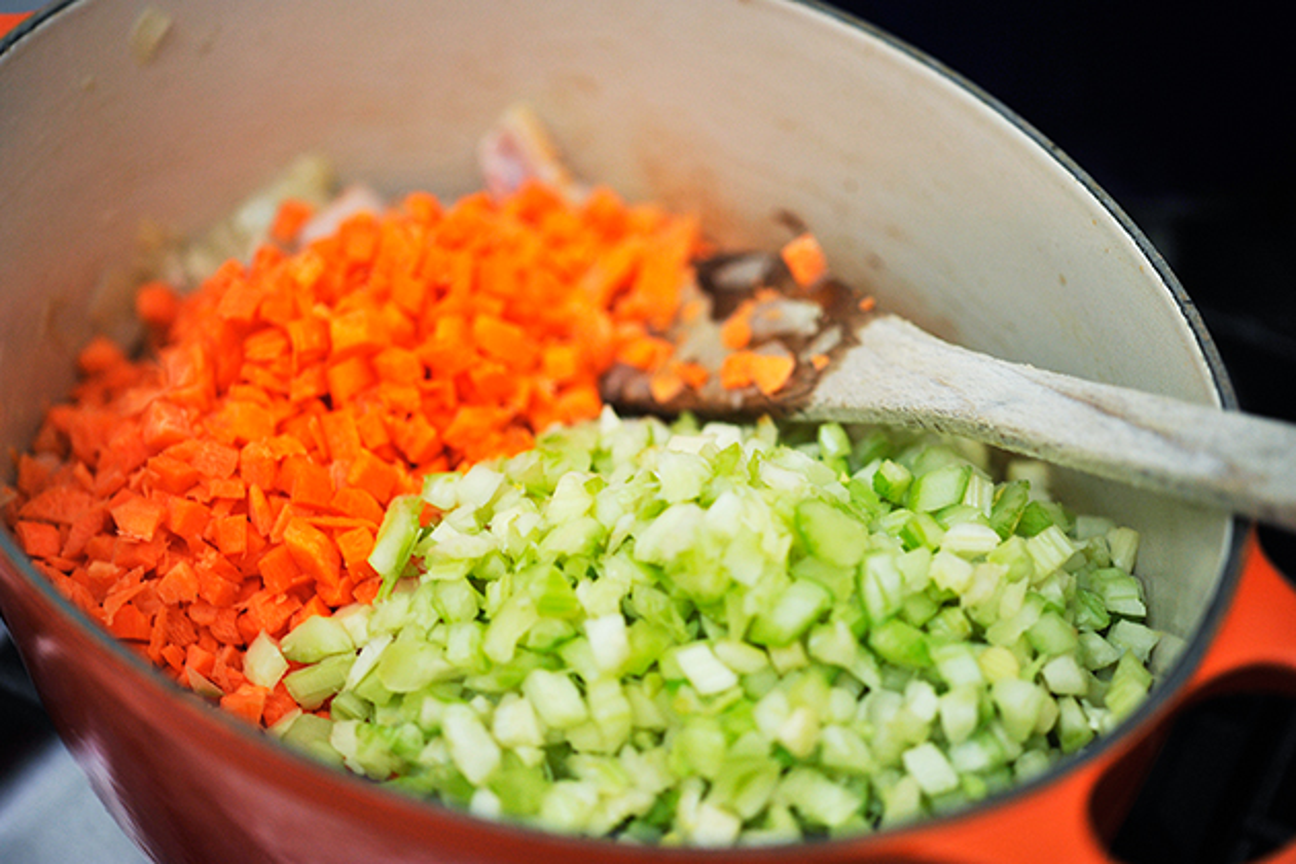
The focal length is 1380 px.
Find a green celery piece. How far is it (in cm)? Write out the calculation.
Pixel: (396, 540)
Endpoints: (383, 593), (410, 496)
Span in pixels = sqrt((410 - 383)^2 + (593 - 496)^2) = 101 px
Actual span ≈ 2.0 cm
Distance = focal length * actual span / span in pixels = 1380 * 2.0 / 101 = 27.3 cm
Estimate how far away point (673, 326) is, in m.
0.353
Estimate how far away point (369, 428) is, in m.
0.299
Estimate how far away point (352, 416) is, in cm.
30.1
